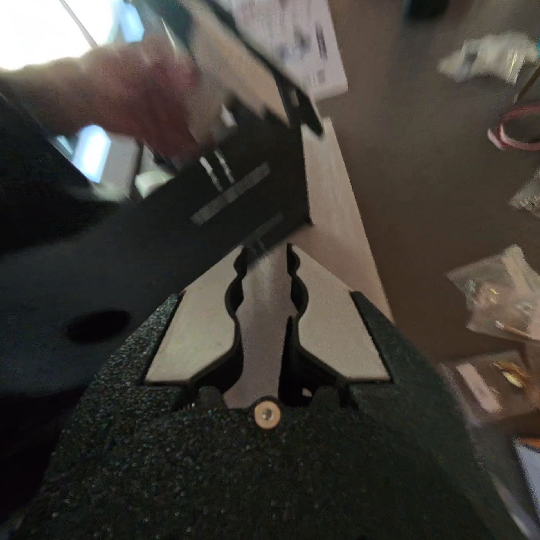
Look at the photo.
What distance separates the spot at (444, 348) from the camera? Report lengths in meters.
0.184 meters

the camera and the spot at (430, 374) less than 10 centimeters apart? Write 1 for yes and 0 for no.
1

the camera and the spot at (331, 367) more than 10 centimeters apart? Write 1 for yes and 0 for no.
0

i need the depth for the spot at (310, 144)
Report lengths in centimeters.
28.3 centimeters

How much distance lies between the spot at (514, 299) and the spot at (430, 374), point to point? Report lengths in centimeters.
19.1 centimeters

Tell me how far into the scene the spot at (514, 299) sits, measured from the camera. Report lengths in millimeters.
181 millimeters

